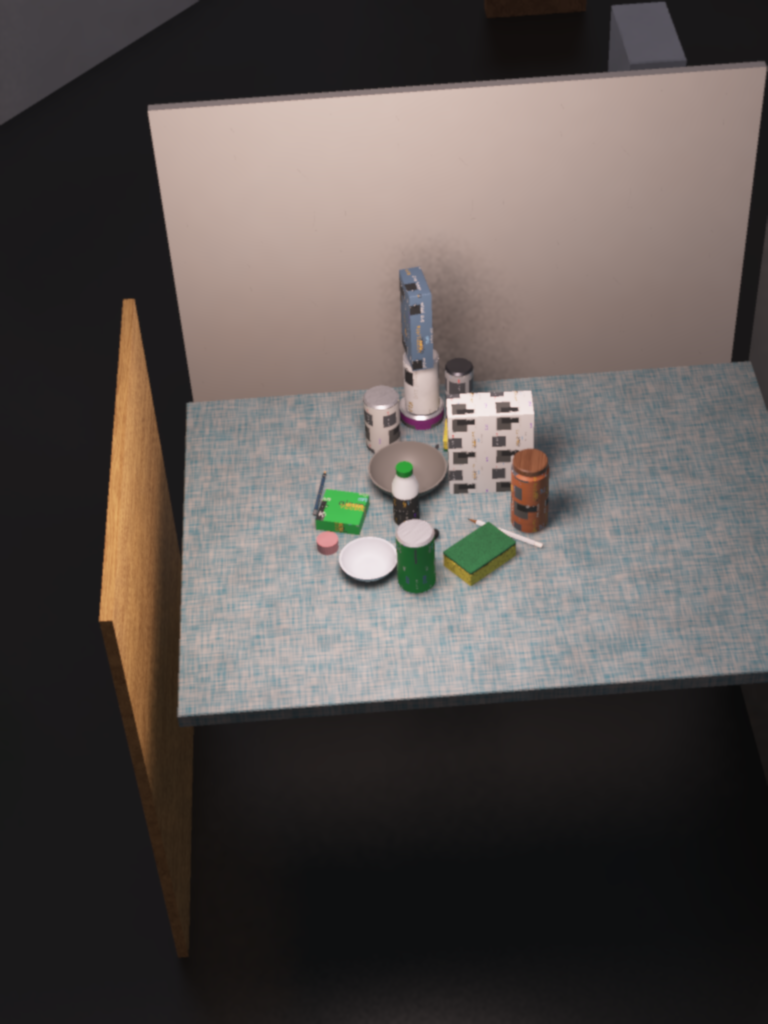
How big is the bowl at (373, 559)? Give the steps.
Physical span ≈ 10.0 cm
Edge pixels: (339, 559), (396, 559)
Span in the image = 396 − 339 = 57 px
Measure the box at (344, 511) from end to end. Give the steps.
Physical span ≈ 8.4 cm
Edge pixels: (319, 509), (365, 514)
Span in the image = √((365 − 319)² + (514 − 509)²) = 46 px
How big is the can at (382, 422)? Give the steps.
Physical span ≈ 11.2 cm
Edge pixels: (380, 386), (384, 446)
Span in the image = √((384 − 380)² + (446 − 386)²) = 60 px
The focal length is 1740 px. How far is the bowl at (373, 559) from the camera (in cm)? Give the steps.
Depth = focal length × physical span ÷ span in the image = 1740 × 10.0 ÷ 57 = 305.3 cm
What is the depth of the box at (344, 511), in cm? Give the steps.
Depth = focal length × physical span ÷ span in the image = 1740 × 8.4 ÷ 46 = 317.7 cm
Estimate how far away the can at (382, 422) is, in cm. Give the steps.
Depth = focal length × physical span ÷ span in the image = 1740 × 11.2 ÷ 60 = 324.8 cm
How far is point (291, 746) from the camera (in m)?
3.661
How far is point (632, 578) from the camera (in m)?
3.007
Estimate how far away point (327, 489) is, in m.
3.161
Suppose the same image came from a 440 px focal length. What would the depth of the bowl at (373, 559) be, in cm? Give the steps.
Depth = focal length × physical span ÷ span in the image = 440 × 10.0 ÷ 57 = 77.2 cm
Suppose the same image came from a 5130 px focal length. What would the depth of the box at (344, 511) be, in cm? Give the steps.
Depth = focal length × physical span ÷ span in the image = 5130 × 8.4 ÷ 46 = 936.8 cm
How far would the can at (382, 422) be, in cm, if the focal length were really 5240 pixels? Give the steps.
Depth = focal length × physical span ÷ span in the image = 5240 × 11.2 ÷ 60 = 978.1 cm
